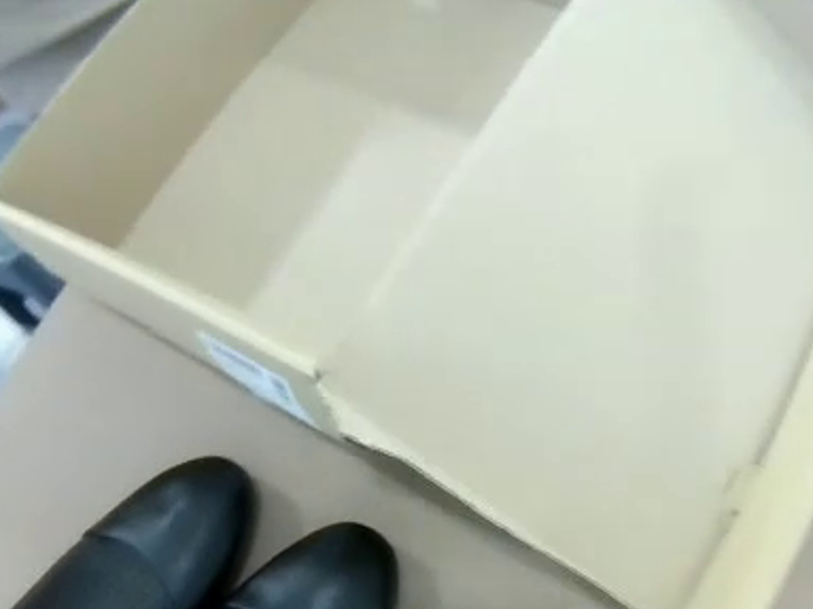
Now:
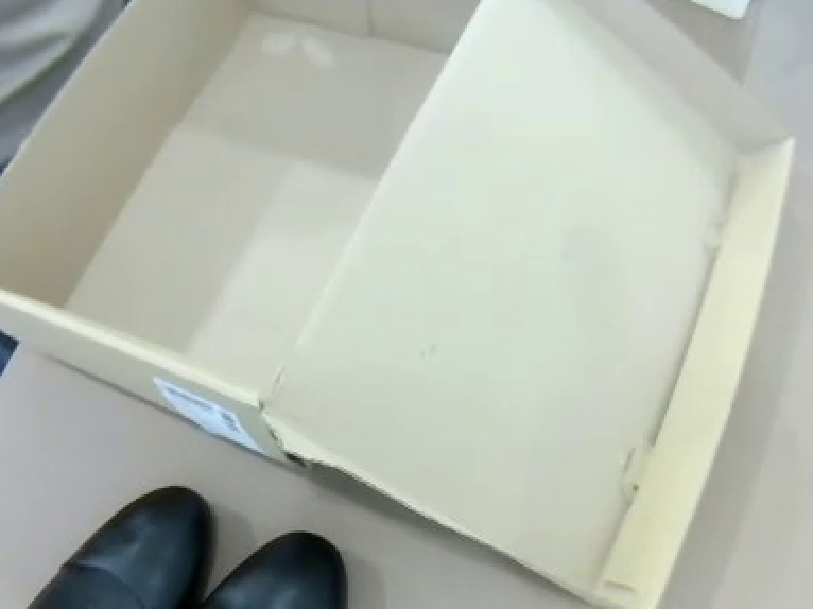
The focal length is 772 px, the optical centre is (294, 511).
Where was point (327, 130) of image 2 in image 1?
[423, 79]
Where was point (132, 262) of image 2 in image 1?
[196, 204]
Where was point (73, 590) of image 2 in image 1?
[90, 564]
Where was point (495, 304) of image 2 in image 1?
[601, 286]
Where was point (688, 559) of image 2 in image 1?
[781, 601]
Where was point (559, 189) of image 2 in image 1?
[681, 164]
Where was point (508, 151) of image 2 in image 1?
[627, 114]
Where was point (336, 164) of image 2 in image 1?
[430, 116]
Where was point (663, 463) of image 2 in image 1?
[767, 490]
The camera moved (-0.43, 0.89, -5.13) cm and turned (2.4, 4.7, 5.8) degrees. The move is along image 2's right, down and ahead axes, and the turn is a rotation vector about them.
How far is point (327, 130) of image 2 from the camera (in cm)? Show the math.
In image 1: (423, 79)
Lens distortion: too large to triangulate
Depth: about 49.1 cm
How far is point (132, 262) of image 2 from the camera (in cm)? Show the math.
In image 1: (196, 204)
Lens distortion: too large to triangulate
Depth: about 49.6 cm
